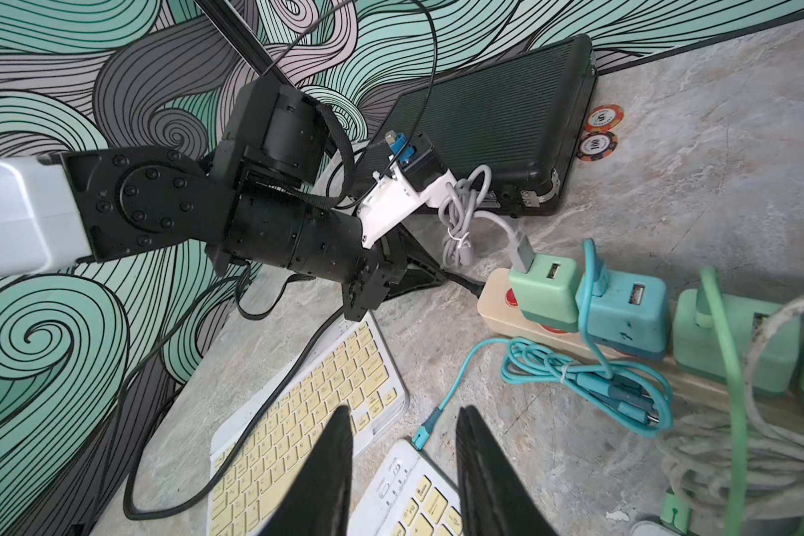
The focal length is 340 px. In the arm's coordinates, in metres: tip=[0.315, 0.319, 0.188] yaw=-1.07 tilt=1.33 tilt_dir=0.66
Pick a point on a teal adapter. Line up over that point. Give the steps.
Teal adapter: pixel (628, 320)
Spot straight below the gripper: (567, 531)
Gap right in the picture: about 0.075 m
Gap up in the picture: about 0.068 m
Picture right, in the arm's axes = (cos(yaw), sin(yaw)) = (cos(-1.07), sin(-1.07)) = (0.480, -0.877)
Picture up, in the arm's axes = (-sin(yaw), cos(yaw)) = (0.877, 0.480)
Move = gap right * picture right + gap up * picture up = 0.075 * (0.480, -0.877) + 0.068 * (0.877, 0.480) = (0.096, -0.033) m
New position = tip + move = (0.315, 0.319) + (0.096, -0.033) = (0.411, 0.286) m
Length of the move = sqrt(0.096^2 + (-0.033)^2) = 0.102 m
Already lined up (within 0.02 m)? 0.102 >= 0.02, so no
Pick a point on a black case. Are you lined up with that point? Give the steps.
Black case: pixel (505, 115)
Spot straight below the gripper: (567, 531)
Gap right in the picture: about 0.063 m, after correcting for the viewing angle (in raw pixels, the point is left of the landing spot)
Gap up in the picture: about 0.322 m
Picture right, in the arm's axes = (cos(yaw), sin(yaw)) = (cos(-1.07), sin(-1.07)) = (0.480, -0.877)
Picture up, in the arm's axes = (-sin(yaw), cos(yaw)) = (0.877, 0.480)
Move = gap right * picture right + gap up * picture up = 0.063 * (0.480, -0.877) + 0.322 * (0.877, 0.480) = (0.313, 0.099) m
New position = tip + move = (0.315, 0.319) + (0.313, 0.099) = (0.628, 0.418) m
Length of the move = sqrt(0.313^2 + 0.099^2) = 0.328 m
Lined up (within 0.02 m)? 0.328 >= 0.02, so no
